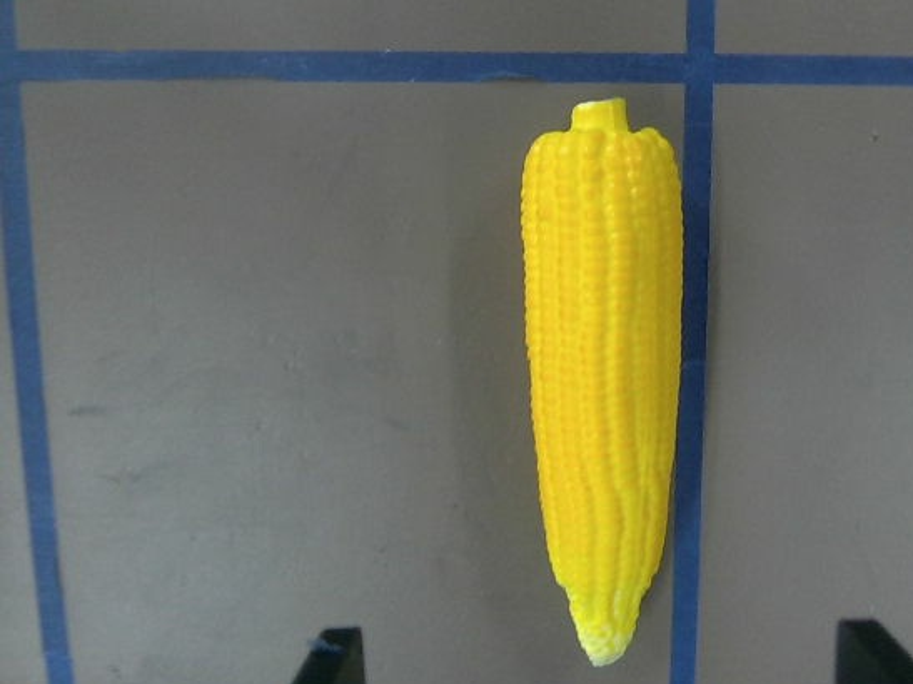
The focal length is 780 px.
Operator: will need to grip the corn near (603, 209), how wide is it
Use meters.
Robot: 0.047 m
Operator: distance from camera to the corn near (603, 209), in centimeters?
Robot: 22.9 cm
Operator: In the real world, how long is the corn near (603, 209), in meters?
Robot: 0.185 m
